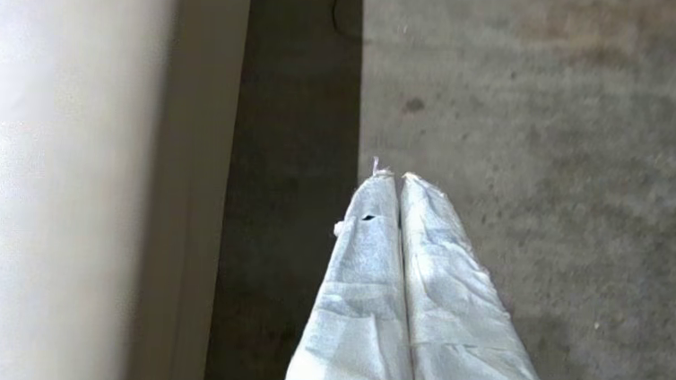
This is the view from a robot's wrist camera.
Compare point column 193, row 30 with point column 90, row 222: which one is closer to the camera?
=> Point column 90, row 222.
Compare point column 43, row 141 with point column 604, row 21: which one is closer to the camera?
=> Point column 43, row 141.
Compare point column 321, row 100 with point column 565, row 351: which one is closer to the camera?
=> Point column 565, row 351.
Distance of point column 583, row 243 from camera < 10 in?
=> No.
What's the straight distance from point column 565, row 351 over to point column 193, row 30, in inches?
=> 21.2 in.
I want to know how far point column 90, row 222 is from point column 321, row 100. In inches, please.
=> 20.6 in.
